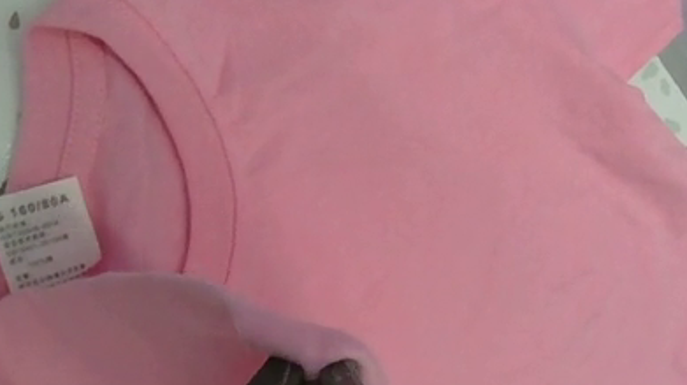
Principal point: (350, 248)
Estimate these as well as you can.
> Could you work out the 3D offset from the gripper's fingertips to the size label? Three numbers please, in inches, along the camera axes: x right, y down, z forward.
-3.7, -1.3, 3.1
